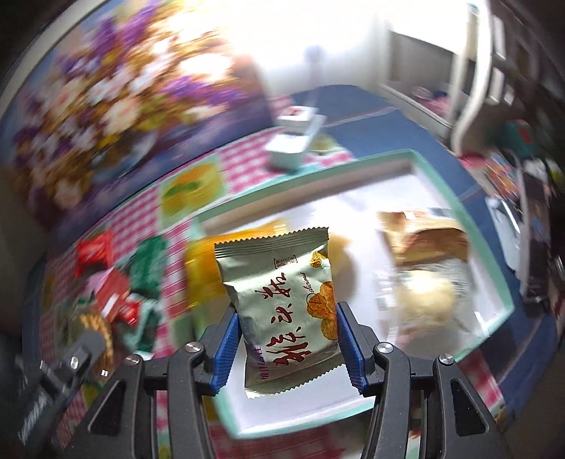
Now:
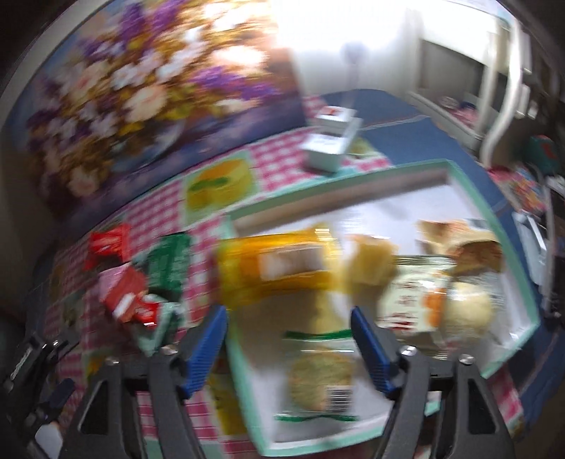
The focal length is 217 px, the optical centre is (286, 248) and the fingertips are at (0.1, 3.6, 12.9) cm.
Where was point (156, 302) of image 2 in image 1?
[137, 302]
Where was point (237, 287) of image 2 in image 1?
[203, 282]
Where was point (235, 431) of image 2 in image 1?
[210, 418]
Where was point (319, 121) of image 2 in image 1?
[283, 122]
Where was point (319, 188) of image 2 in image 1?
[279, 186]
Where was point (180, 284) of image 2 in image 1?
[158, 283]
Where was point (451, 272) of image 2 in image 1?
[407, 260]
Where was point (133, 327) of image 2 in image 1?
[117, 326]
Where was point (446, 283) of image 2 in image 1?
[401, 271]
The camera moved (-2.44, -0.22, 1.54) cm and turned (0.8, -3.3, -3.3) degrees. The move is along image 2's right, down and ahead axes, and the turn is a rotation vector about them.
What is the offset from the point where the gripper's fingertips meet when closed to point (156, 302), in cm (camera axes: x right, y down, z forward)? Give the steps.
Match in image 1: (137, 302)
Lens distortion: too large to triangulate
Estimated depth ≈ 18.5 cm
Right of the camera ≈ -13.0 cm
Down from the camera ≈ 5.4 cm
Offset = (right, down, depth) − fingertips = (-13.0, 5.4, 18.5) − (0.1, 3.6, 12.9) = (-13.1, 1.8, 5.6) cm
Would the fingertips close on that exact spot? no
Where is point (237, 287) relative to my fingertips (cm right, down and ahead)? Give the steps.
Match in image 1: (203, 282)
Lens distortion: too large to triangulate
Estimated depth ≈ 15.9 cm
Right of the camera ≈ -3.7 cm
Down from the camera ≈ 3.0 cm
Offset = (right, down, depth) − fingertips = (-3.7, 3.0, 15.9) − (0.1, 3.6, 12.9) = (-3.8, -0.6, 3.0) cm
Would the fingertips close on that exact spot? no
